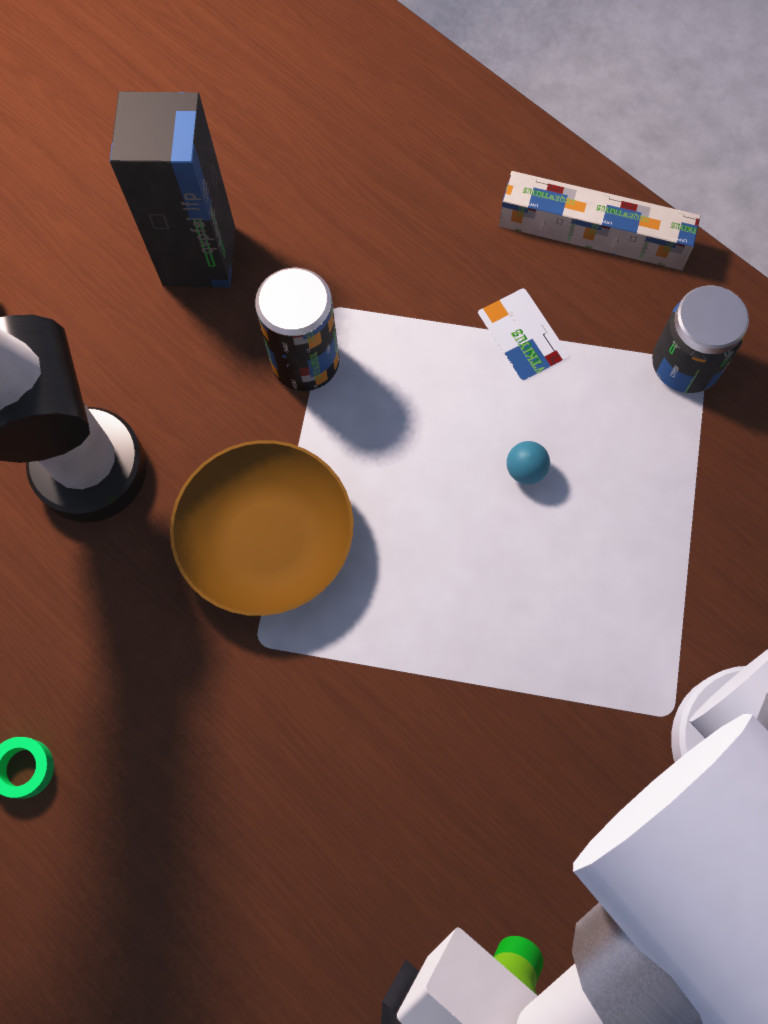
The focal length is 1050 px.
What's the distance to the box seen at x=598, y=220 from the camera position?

Around 100.7 cm.

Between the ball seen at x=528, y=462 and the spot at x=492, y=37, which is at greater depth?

The spot at x=492, y=37 is further away.

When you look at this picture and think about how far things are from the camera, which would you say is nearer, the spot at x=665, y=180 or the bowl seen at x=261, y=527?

The bowl seen at x=261, y=527 is closest.

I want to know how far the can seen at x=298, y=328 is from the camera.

It's 88.9 cm away.

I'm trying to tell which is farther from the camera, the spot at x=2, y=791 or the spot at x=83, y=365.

The spot at x=83, y=365, it's more distant.

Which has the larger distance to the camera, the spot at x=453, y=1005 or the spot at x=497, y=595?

I think the spot at x=497, y=595.

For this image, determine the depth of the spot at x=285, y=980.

84.5 cm, roughly.

